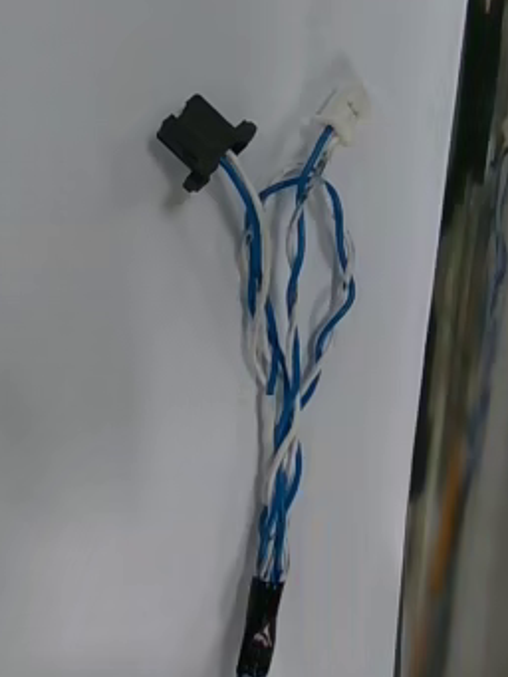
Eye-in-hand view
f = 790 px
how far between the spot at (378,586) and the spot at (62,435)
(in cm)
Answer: 6.6
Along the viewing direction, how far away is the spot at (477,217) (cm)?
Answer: 12.9
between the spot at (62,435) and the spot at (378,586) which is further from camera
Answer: spot at (378,586)
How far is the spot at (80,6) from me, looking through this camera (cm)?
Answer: 11.0
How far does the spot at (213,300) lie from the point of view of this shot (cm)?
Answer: 12.5
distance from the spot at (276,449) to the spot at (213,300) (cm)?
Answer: 2.9
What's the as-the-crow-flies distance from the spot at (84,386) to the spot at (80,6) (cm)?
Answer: 5.5
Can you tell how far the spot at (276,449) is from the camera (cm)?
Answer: 13.4
